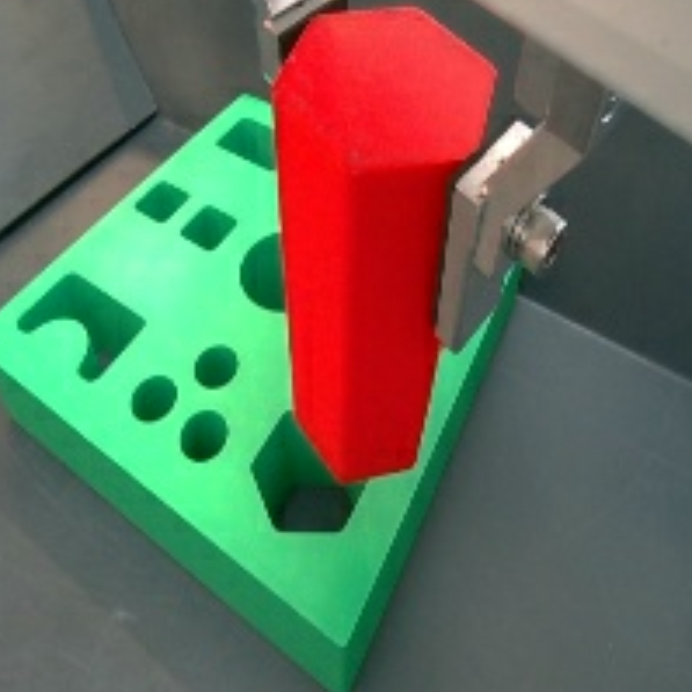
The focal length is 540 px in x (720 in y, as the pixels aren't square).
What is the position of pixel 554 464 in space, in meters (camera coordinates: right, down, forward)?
(0.118, 0.050, 0.303)

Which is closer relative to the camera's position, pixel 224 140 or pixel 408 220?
pixel 408 220

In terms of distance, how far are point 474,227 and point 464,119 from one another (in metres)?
0.020

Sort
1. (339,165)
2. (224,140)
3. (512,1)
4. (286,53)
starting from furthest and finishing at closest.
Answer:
(224,140), (286,53), (339,165), (512,1)

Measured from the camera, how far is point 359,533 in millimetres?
226

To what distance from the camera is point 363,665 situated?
0.812ft

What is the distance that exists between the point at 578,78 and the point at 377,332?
7.0 cm

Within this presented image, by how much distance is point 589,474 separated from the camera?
0.299 m

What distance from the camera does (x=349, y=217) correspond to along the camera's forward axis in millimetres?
118

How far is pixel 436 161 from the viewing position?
0.364ft

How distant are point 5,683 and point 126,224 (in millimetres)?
191

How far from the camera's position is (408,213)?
11.9 centimetres

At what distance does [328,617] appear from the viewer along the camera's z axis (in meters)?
0.209

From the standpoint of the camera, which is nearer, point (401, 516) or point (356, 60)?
point (356, 60)

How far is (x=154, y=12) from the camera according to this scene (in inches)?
17.90

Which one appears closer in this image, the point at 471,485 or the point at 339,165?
the point at 339,165

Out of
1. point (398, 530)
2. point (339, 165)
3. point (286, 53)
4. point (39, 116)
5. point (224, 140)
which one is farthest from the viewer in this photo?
point (39, 116)

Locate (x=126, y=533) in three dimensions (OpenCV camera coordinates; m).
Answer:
(-0.112, 0.072, 0.281)

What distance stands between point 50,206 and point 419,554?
13.49 inches

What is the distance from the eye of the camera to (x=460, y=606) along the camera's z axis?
261 mm

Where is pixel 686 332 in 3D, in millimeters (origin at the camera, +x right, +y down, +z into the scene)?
(208, -6, 324)

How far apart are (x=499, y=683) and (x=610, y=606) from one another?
65 mm

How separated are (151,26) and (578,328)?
0.391 meters
